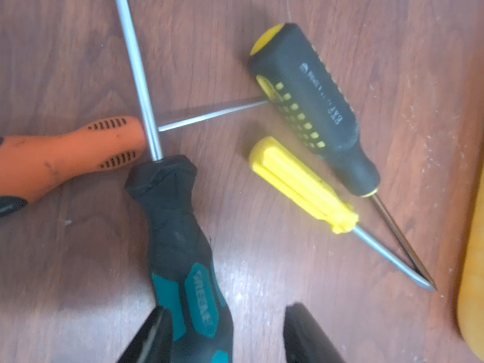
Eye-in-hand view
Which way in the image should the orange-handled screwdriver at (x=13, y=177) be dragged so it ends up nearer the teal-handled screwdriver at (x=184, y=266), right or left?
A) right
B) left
A
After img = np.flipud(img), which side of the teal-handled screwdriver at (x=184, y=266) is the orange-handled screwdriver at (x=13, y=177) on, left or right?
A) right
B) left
B
